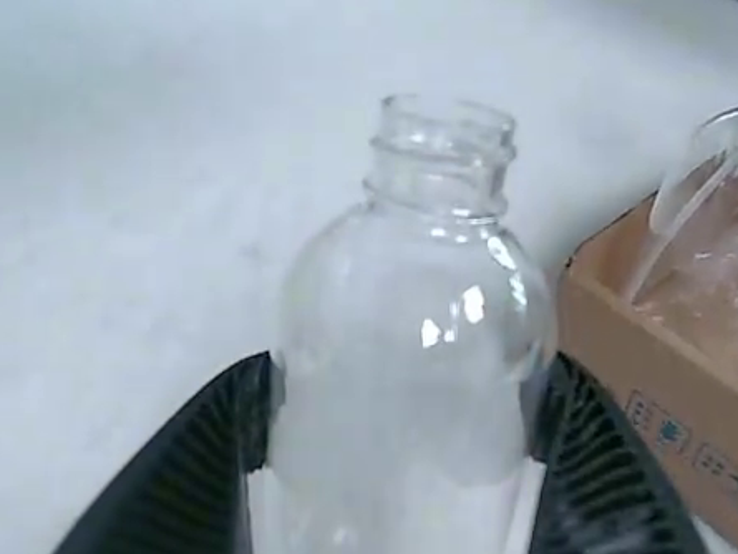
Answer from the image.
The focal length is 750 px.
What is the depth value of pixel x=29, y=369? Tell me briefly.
Looking through the camera, pixel x=29, y=369 is about 26 cm away.

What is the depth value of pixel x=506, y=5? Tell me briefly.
Looking through the camera, pixel x=506, y=5 is about 49 cm away.

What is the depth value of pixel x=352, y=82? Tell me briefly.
Looking through the camera, pixel x=352, y=82 is about 41 cm away.

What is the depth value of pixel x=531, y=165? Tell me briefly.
Looking through the camera, pixel x=531, y=165 is about 36 cm away.

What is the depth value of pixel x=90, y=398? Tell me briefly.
Looking through the camera, pixel x=90, y=398 is about 25 cm away.

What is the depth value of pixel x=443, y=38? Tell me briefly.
Looking through the camera, pixel x=443, y=38 is about 45 cm away.

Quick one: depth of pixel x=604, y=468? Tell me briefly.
The camera sees pixel x=604, y=468 at a depth of 10 cm.

